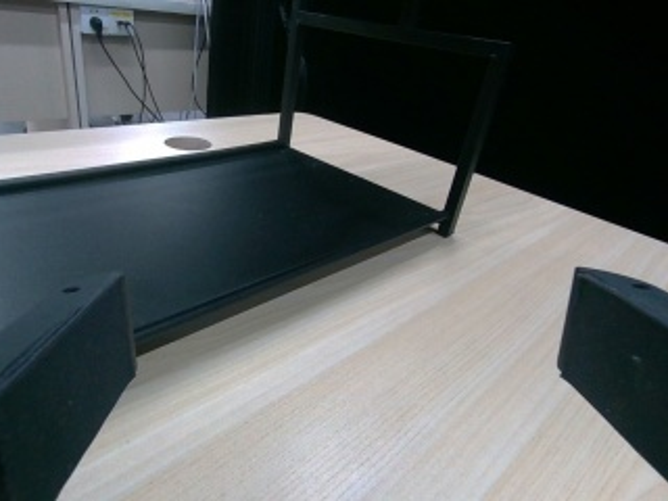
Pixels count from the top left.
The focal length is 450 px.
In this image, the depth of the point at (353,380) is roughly 8.1 inches.
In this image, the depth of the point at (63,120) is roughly 58.9 inches.
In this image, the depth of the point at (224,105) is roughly 56.2 inches.
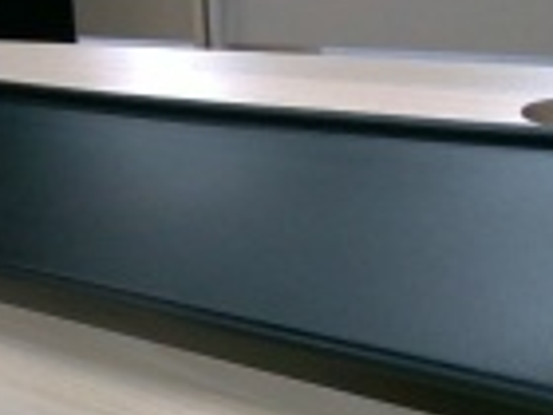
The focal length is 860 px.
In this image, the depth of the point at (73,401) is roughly 9.6 inches.
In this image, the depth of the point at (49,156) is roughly 15.7 inches.
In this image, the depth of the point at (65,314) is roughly 11.5 inches.
